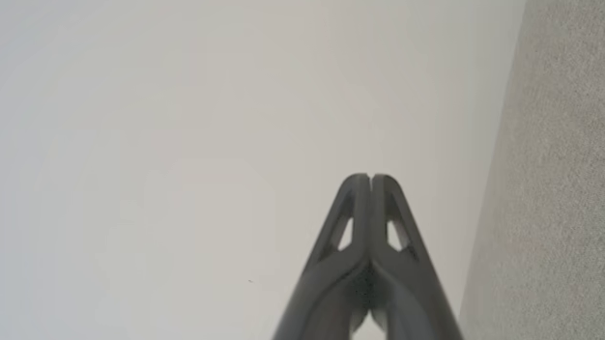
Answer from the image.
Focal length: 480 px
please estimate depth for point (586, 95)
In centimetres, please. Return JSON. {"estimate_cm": 23.1}
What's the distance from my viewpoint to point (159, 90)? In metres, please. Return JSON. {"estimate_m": 0.657}
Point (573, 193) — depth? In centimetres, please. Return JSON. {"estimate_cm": 24.8}
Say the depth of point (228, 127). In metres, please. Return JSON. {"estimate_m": 0.680}
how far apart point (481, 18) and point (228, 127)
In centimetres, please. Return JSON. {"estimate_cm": 37.1}
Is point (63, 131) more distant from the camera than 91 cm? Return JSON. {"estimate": false}
